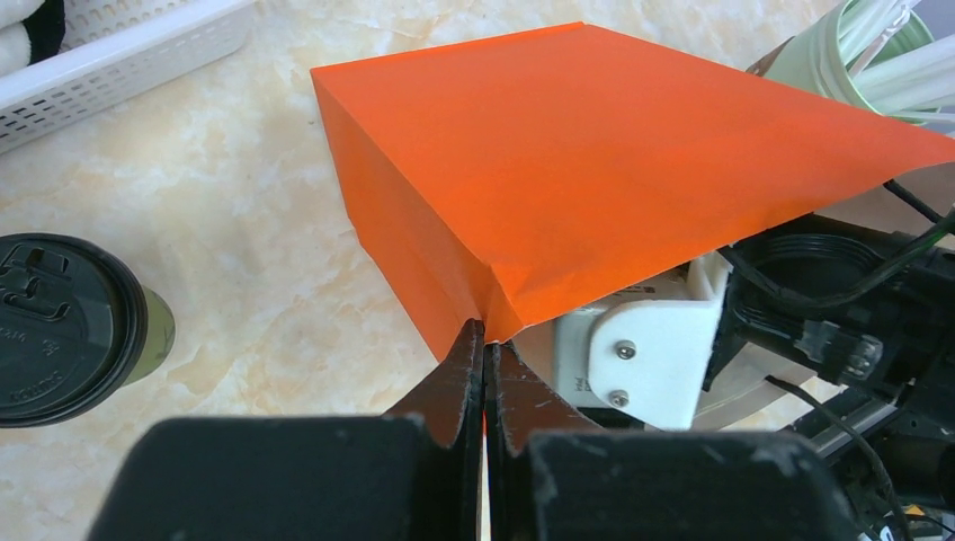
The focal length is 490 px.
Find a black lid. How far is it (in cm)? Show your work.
Position in the image: (71, 292)
Edge pixels: (73, 238), (73, 416)
Apparent span = 416 − 238 = 178 px
True span ≈ 8.4 cm
Distance from the camera = focal length × true span ÷ apparent span = 490 × 8.4 ÷ 178 = 23.1 cm
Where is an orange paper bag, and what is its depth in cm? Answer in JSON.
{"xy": [562, 154], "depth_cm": 18.0}
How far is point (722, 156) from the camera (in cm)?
17.6
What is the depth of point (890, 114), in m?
0.360
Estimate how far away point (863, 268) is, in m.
0.160
